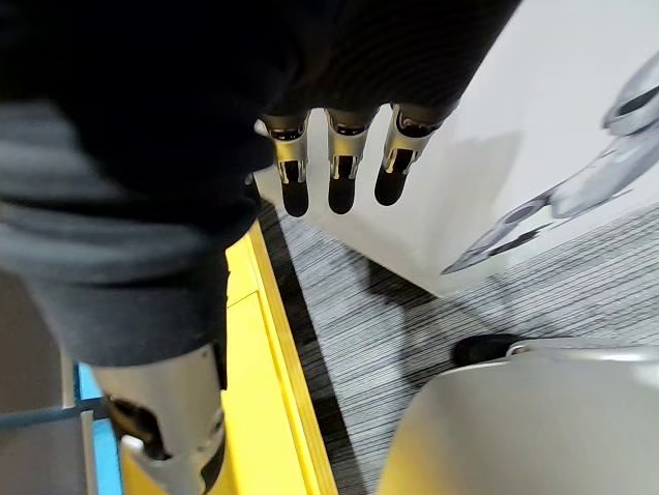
Which is nearest the camera out of the surface at column 60, row 365 and the surface at column 595, row 324? Return JSON. Answer: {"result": "surface at column 595, row 324"}
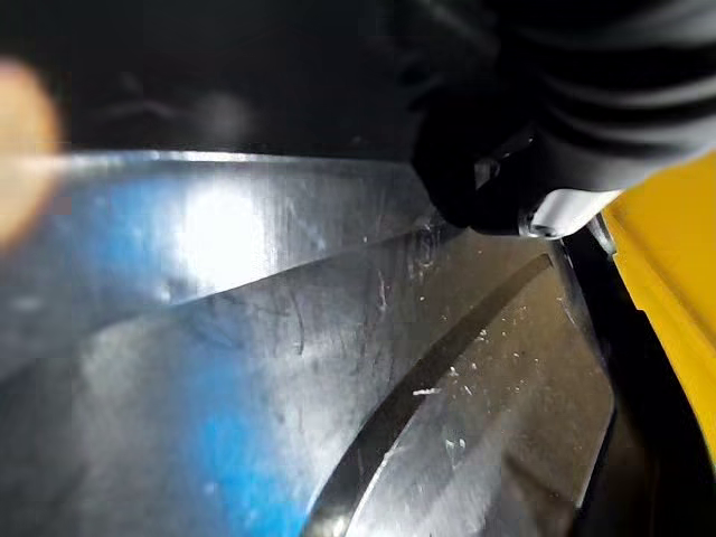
Which is nearest the camera out of the surface at column 562, row 320 and the surface at column 246, row 22? Return JSON. Answer: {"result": "surface at column 246, row 22"}
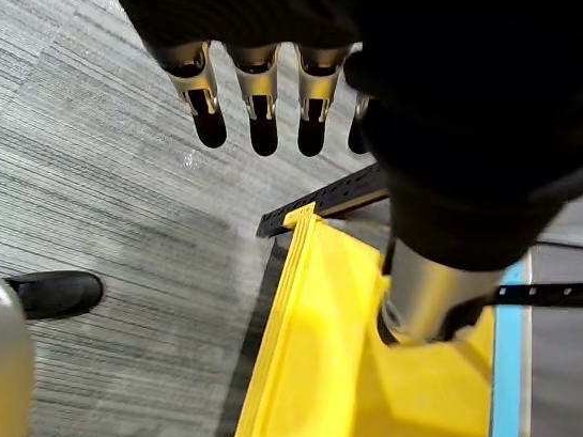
Which is nearest the camera out of the surface at column 162, row 43 and the surface at column 258, row 287? Return JSON. Answer: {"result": "surface at column 162, row 43"}
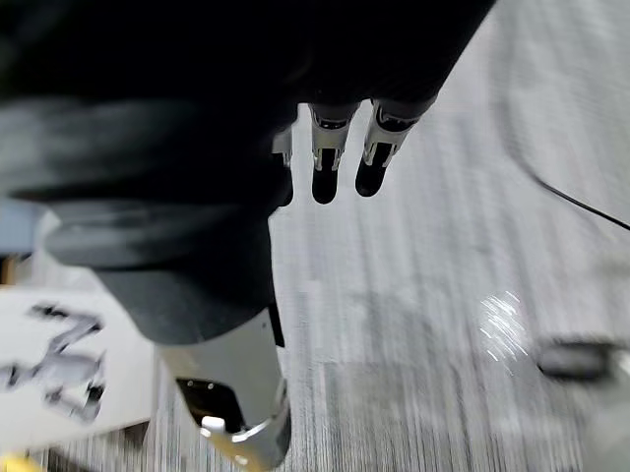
Which is nearest the camera out of the surface at column 234, row 436 and the surface at column 15, row 356? Return JSON. Answer: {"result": "surface at column 234, row 436"}
